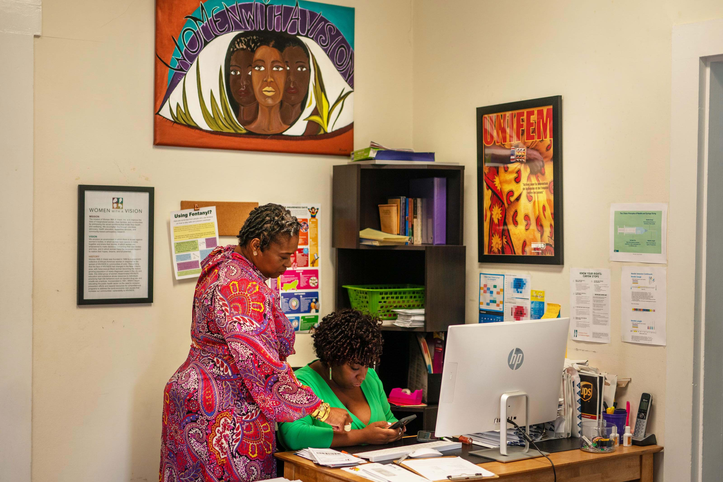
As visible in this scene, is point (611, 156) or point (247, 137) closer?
point (611, 156)

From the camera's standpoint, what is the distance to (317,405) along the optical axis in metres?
2.24

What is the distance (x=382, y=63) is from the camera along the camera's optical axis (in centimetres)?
347

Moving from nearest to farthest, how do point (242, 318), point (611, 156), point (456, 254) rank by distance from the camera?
point (242, 318) < point (611, 156) < point (456, 254)

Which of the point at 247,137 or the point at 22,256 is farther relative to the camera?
the point at 247,137

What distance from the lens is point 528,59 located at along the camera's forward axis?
2.93 meters

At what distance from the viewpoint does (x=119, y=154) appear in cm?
284

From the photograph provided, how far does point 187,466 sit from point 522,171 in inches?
70.1

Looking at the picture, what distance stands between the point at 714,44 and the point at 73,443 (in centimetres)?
282

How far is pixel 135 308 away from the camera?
9.41ft

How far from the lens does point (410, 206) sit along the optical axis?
3.20 m

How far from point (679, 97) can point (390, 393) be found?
1768 millimetres

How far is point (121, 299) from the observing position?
2.82 metres

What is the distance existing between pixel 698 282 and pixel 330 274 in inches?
64.5

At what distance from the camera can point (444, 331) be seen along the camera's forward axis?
3.09 metres

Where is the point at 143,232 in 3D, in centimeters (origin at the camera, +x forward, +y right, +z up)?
(287, -92, 3)

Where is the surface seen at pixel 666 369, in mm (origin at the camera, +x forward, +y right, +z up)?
(2406, 1084, -458)

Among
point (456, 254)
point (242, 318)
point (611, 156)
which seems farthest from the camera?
point (456, 254)

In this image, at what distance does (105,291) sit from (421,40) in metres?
1.98

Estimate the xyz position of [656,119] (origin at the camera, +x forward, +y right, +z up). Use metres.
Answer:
(2.45, 1.07, 0.44)

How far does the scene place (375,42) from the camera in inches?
135

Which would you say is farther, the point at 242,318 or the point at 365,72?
the point at 365,72

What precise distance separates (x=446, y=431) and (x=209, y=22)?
2.03 m
